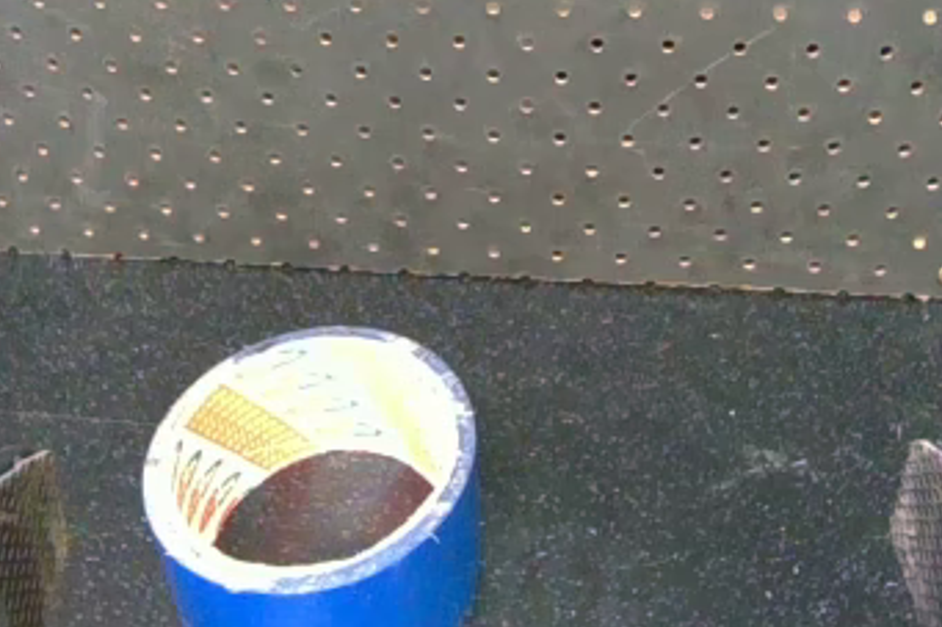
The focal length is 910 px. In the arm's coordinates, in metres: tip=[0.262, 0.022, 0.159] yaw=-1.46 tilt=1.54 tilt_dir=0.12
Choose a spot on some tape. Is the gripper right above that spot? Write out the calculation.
Tape: at (316, 504)
Going straight down, the gripper lands: below the image
Error right in the image ≈ -0.058 m
Error up in the image ≈ 0.122 m
Image right, in the arm's axes = (cos(yaw), sin(yaw)) = (cos(-1.46), sin(-1.46)) = (0.111, -0.994)
Image up, in the arm's axes = (-sin(yaw), cos(yaw)) = (0.994, 0.111)
Move = error right × image right + error up × image up = -0.058 × (0.111, -0.994) + 0.122 × (0.994, 0.111) = (0.115, 0.071) m
New position = tip + move = (0.262, 0.022) + (0.115, 0.071) = (0.377, 0.093) m
Length of the move = √(0.115² + 0.071²) = 0.135 m
Lined up (within 0.02 m)? 0.135 ≥ 0.02, so no
